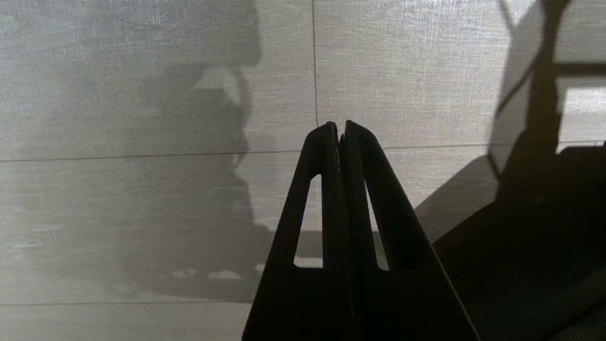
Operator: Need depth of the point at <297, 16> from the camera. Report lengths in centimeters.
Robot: Looks like 40.5 centimeters.
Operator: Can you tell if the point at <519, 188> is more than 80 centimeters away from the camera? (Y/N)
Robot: N
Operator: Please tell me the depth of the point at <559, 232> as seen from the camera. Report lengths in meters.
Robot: Approximately 0.499 meters.
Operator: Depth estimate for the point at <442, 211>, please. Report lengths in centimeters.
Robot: Around 49.3 centimeters.
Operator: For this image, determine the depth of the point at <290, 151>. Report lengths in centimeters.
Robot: The camera is 46.4 centimeters from the point at <290, 151>.
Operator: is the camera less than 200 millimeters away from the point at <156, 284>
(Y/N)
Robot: N
